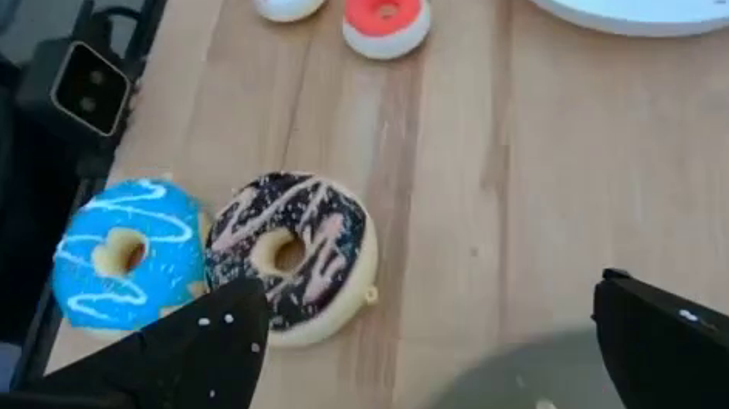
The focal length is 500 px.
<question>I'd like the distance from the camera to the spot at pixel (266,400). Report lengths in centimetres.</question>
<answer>23.2</answer>
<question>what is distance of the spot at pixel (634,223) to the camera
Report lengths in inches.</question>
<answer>8.7</answer>
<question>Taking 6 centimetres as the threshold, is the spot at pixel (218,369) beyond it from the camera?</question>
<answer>Yes</answer>
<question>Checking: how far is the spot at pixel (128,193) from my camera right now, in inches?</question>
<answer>10.1</answer>
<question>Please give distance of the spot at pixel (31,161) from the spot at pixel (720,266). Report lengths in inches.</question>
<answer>15.2</answer>
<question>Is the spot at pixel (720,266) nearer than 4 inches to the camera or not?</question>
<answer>No</answer>
